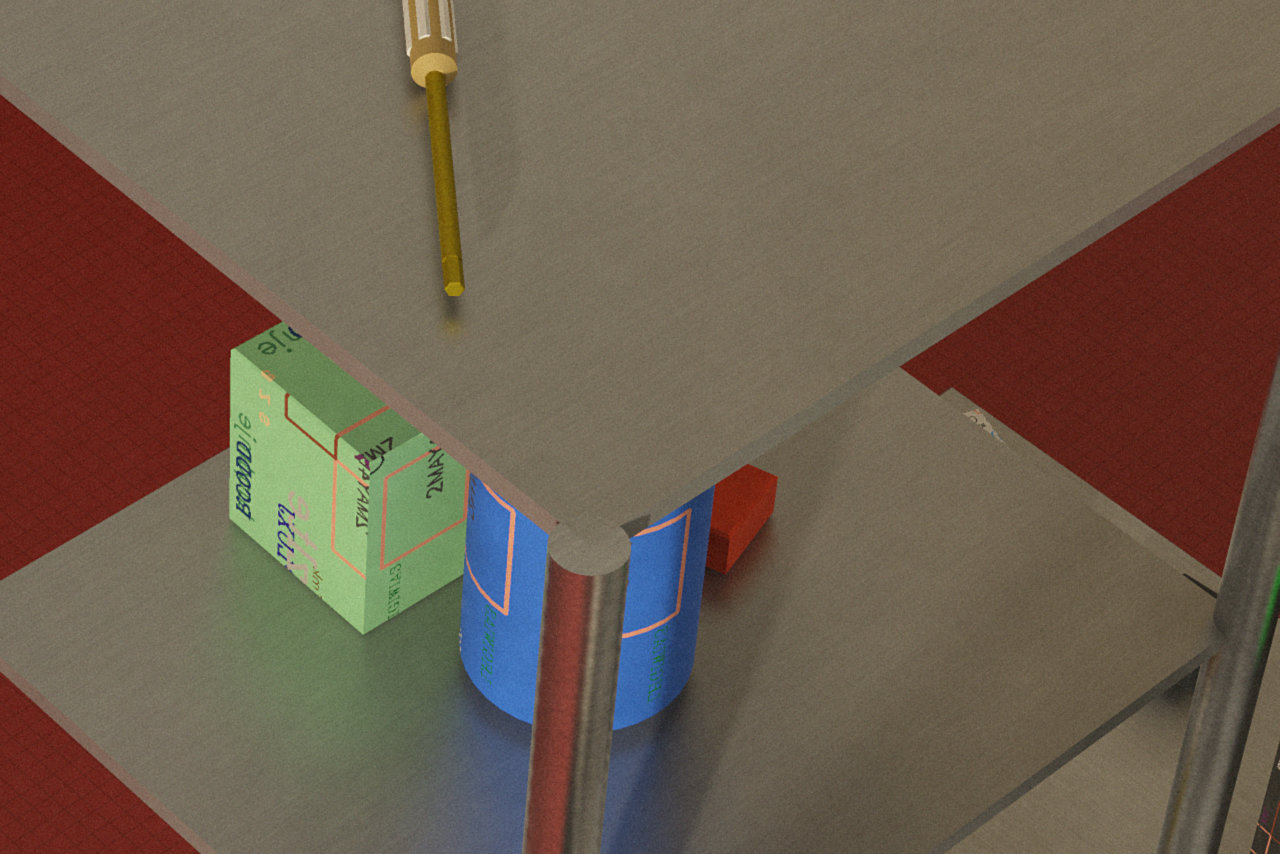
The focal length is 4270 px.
Tell me the distance from the viewpoint to the surface at x=969, y=416. [feet]
The camera is 5.3 feet from the surface at x=969, y=416.
How far away from the viewer does the surface at x=469, y=805 sit? [feet]
It's 4.1 feet away.
Looking at this photo, is the surface at x=507, y=310 or the surface at x=1149, y=775 farther from where the picture was taken?
Looks like the surface at x=1149, y=775.
What is the depth value of the surface at x=1006, y=4? [feet]
It's about 3.8 feet away.
